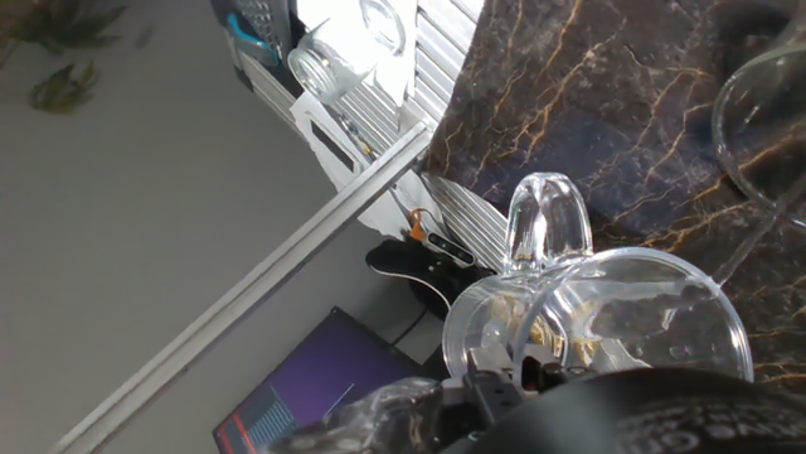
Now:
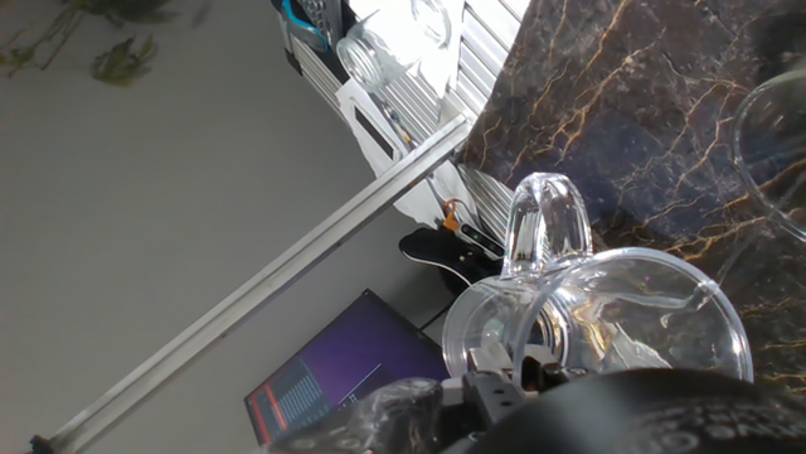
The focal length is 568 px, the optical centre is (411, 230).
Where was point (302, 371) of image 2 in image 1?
[273, 397]
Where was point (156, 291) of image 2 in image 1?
[113, 326]
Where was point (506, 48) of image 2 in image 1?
[463, 51]
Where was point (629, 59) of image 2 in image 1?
[590, 54]
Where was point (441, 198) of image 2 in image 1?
[406, 208]
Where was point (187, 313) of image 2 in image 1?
[146, 346]
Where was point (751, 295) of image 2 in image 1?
[726, 286]
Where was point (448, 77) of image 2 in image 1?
[406, 85]
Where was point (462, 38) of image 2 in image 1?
[417, 43]
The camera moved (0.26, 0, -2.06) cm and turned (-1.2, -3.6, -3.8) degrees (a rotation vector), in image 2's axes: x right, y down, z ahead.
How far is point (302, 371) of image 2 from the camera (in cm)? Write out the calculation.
Match in image 1: (273, 397)
Lens distortion: small
Without the rotation = (273, 397) rotated by (1.2, 3.6, 3.8) degrees = (301, 374)
Parallax in y = 374 - 371 = 3 px, too small to triangulate
Depth by eye: about 105.3 cm
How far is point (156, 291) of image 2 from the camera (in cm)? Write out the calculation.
Match in image 1: (113, 326)
Lens distortion: small
Without the rotation = (113, 326) rotated by (1.2, 3.6, 3.8) degrees = (153, 293)
Parallax in x = 153 - 156 = -3 px, too small to triangulate
Depth by eye: about 127.1 cm
